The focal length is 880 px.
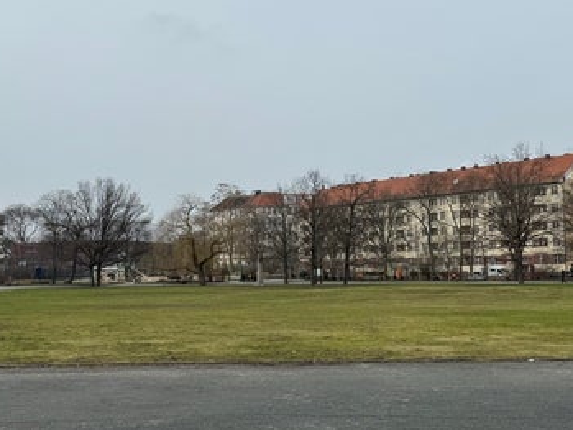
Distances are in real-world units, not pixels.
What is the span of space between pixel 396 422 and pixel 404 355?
294 inches

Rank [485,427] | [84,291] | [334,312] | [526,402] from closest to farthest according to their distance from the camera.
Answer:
[485,427]
[526,402]
[334,312]
[84,291]

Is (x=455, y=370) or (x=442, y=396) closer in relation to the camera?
(x=442, y=396)

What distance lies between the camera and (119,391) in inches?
469

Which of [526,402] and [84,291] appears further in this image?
[84,291]

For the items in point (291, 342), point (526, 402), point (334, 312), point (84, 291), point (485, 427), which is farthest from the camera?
point (84, 291)

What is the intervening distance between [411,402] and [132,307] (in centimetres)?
3181

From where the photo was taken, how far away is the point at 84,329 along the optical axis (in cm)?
2413

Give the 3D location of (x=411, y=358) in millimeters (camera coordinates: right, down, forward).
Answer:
(2259, 2604, 16029)

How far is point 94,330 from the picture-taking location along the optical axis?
77.0ft

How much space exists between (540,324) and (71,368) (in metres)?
15.3

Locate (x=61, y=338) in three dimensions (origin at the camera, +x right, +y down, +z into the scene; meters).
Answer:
(-5.31, 2.93, 20.73)

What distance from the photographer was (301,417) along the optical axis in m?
9.61

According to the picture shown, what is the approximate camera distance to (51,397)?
11.3 m

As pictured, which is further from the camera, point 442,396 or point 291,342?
point 291,342

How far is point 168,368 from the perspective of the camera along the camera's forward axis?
48.8 ft

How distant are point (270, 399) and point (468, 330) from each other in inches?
510

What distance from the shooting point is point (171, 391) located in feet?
38.9

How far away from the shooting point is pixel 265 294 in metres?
62.8

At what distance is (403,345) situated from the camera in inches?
736

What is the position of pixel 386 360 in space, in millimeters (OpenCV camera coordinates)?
(1793, 2604, 15841)

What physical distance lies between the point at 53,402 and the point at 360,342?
9854 mm

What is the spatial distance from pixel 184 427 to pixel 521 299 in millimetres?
41940
